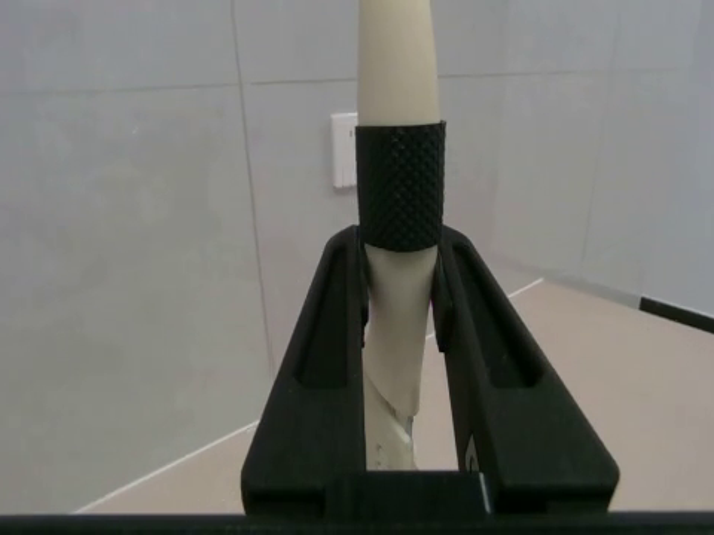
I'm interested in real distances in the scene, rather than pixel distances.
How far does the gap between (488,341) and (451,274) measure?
0.018m

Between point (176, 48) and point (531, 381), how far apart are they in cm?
38.3

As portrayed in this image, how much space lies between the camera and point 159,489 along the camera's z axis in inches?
17.75

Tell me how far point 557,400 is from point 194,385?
446 millimetres

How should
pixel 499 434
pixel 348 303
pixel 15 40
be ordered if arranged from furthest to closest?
pixel 15 40 → pixel 348 303 → pixel 499 434

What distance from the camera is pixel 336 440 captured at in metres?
0.065

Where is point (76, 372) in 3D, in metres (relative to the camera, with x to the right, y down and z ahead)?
(-0.229, 0.086, 0.392)

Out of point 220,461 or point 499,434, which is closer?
point 499,434

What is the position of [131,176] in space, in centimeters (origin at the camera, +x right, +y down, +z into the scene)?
(-17.4, -7.0, 37.4)

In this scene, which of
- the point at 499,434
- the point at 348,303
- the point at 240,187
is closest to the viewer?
the point at 499,434

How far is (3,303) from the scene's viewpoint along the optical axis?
348 millimetres

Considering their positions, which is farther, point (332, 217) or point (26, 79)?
point (332, 217)

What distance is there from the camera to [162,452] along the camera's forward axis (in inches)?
18.29

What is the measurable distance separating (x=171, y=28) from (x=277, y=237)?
7.60 inches

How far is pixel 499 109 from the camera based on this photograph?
615 millimetres

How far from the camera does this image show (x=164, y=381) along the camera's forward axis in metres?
0.443

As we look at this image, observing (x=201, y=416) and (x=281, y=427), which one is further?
(x=201, y=416)

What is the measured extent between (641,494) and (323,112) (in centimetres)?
47.0

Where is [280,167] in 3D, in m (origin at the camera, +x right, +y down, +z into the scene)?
(-0.071, -0.093, 0.448)

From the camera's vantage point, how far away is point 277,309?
494 millimetres

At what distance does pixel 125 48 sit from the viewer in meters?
0.349

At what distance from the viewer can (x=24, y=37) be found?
31.2cm

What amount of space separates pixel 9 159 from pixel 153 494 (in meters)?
0.313
